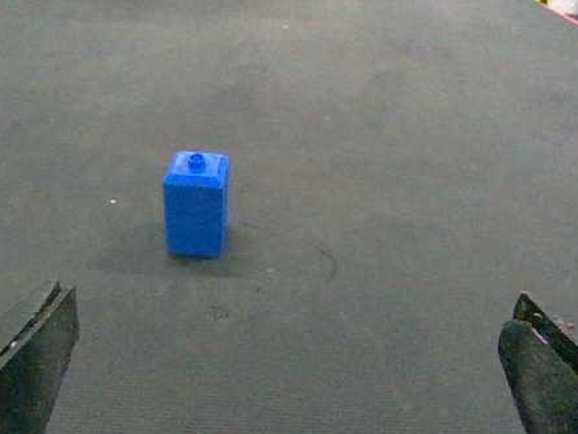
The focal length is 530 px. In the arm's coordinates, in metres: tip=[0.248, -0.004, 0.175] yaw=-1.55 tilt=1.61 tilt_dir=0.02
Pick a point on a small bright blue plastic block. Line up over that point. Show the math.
Small bright blue plastic block: pixel (195, 181)
Going straight down, the gripper lands: below the image
Offset right in the image ~ -0.046 m
Offset up in the image ~ 0.262 m
Image right, in the arm's axes = (cos(yaw), sin(yaw)) = (cos(-1.55), sin(-1.55)) = (0.021, -1.000)
Image up, in the arm's axes = (-sin(yaw), cos(yaw)) = (1.000, 0.021)
Move = offset right * image right + offset up * image up = -0.046 * (0.021, -1.000) + 0.262 * (1.000, 0.021) = (0.261, 0.052) m
New position = tip + move = (0.248, -0.004) + (0.261, 0.052) = (0.509, 0.048) m
Length of the move = sqrt(0.261**2 + 0.052**2) = 0.266 m
Already lined up (within 0.02 m)? 0.266 >= 0.02, so no
